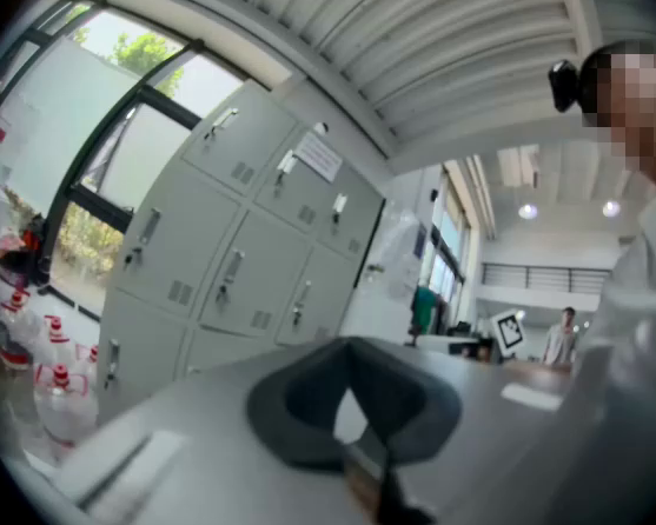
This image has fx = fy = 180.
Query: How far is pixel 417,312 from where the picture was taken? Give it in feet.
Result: 6.8 ft
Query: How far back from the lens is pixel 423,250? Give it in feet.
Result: 7.0 ft
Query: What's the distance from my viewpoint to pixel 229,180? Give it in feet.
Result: 1.8 ft
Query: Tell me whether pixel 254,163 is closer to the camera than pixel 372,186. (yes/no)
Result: yes
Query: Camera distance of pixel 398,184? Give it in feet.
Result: 5.9 ft
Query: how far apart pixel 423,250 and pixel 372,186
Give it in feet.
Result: 5.2 ft
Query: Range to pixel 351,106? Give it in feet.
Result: 4.0 ft
